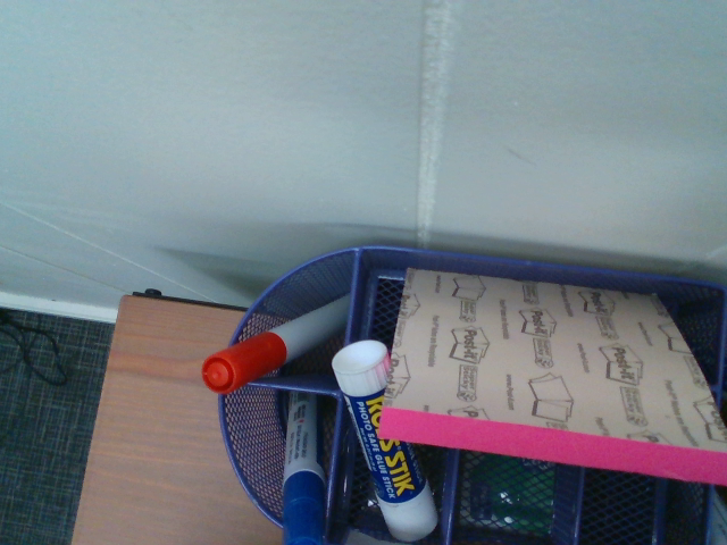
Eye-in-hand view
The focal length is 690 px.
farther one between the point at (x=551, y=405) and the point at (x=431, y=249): point at (x=431, y=249)
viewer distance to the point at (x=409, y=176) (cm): 21
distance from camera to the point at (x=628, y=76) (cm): 14
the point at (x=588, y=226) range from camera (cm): 23
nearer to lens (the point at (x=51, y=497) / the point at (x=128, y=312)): point at (x=128, y=312)
